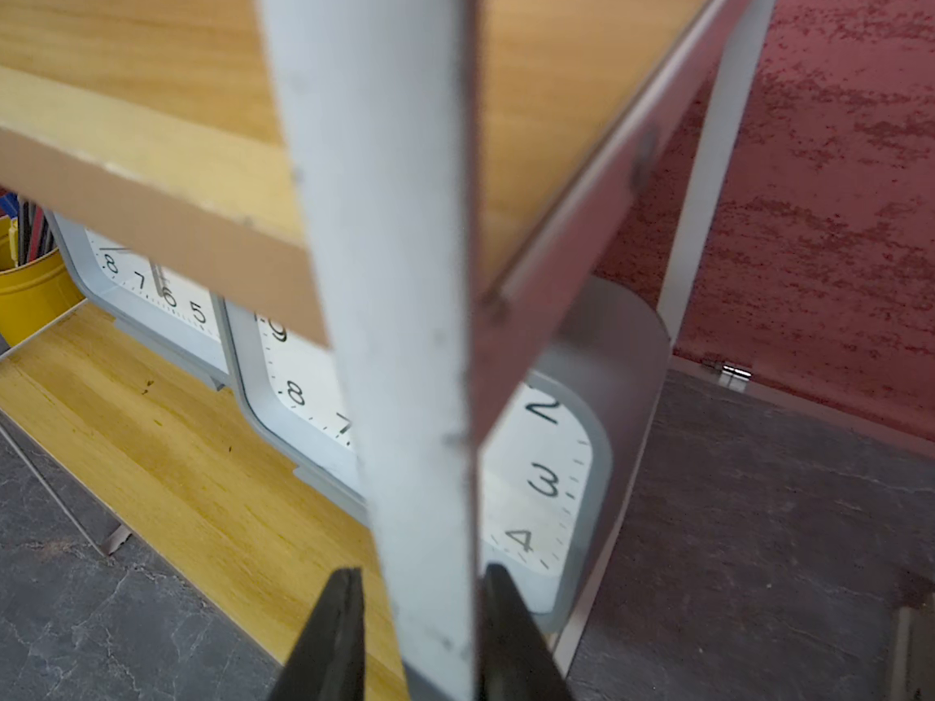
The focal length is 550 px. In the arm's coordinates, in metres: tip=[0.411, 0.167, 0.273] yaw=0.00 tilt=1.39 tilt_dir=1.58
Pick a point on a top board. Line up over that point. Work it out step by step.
Top board: pixel (147, 20)
Going straight down, the gripper lands: below the picture
Gap right in the picture ≈ -0.044 m
Gap up in the picture ≈ 0.059 m
Picture right, in the arm's axes = (cos(yaw), sin(yaw)) = (cos(0.00), sin(0.00)) = (1.000, 0.000)
Picture up, in the arm's axes = (-sin(yaw), cos(yaw)) = (0.000, 1.000)
Move = gap right · picture right + gap up · picture up = -0.044 · (1.000, 0.000) + 0.059 · (0.000, 1.000) = (-0.044, 0.059) m
New position = tip + move = (0.411, 0.167) + (-0.044, 0.059) = (0.367, 0.226) m
Distance to move = √((-0.044)² + 0.059²) = 0.074 m
Lined up already (within 0.02 m)? 0.074 ≥ 0.02, so no
